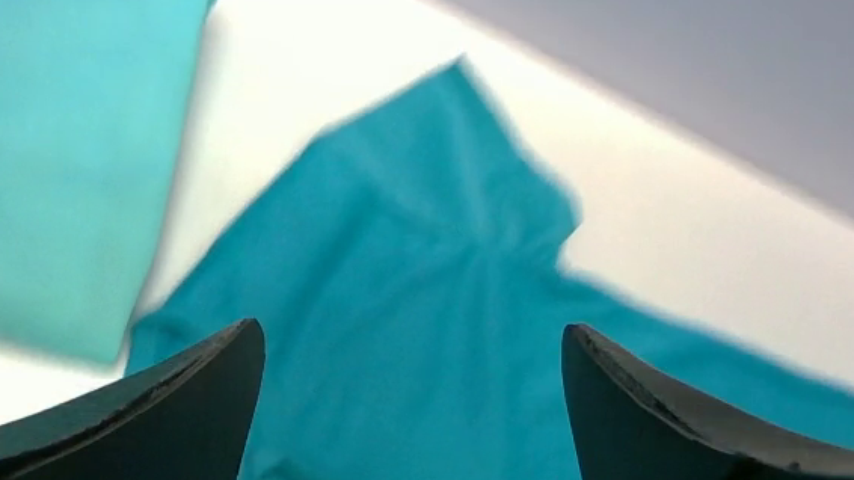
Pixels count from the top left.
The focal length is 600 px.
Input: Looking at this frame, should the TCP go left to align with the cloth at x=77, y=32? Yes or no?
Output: yes
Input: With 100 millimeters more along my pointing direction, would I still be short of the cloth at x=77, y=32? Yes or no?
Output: yes
